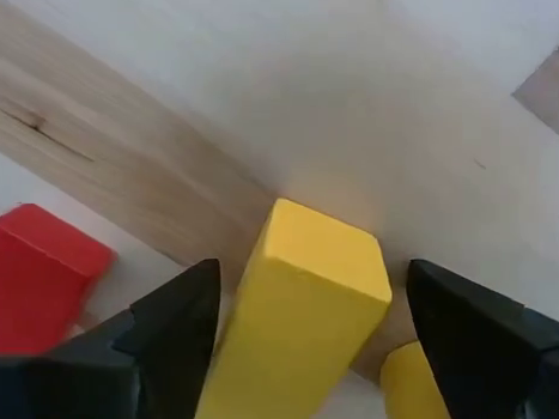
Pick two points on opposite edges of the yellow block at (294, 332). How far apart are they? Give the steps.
Actual size ~ 2.9 cm
Endpoints: (232, 307), (355, 357)
Size in pixels = sqrt((355 - 232)**2 + (357 - 307)**2) = 133 px
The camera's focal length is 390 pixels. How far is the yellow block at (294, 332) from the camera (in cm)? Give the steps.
Distance from the camera = focal length * actual size / size in pixels = 390 * 2.9 / 133 = 8.5 cm
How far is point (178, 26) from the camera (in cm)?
8.8
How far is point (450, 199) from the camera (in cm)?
9.8
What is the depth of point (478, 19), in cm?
8.0
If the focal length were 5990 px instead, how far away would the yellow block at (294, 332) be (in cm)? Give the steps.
Distance from the camera = focal length * actual size / size in pixels = 5990 * 2.9 / 133 = 130.6 cm
